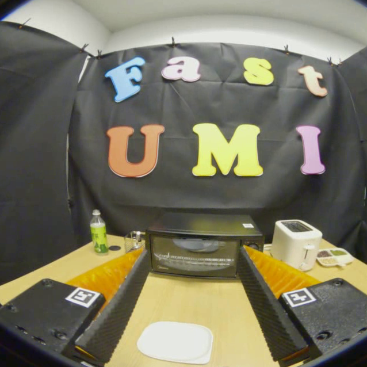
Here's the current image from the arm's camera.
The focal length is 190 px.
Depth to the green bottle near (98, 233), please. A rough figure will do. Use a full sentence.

Measured from the camera, the green bottle near (98, 233) is 63 centimeters away.

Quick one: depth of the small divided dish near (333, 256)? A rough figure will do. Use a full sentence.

From the lens, the small divided dish near (333, 256) is about 49 centimeters away.

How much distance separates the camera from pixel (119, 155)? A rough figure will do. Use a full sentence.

Pixel (119, 155) lies at roughly 92 centimeters from the camera.

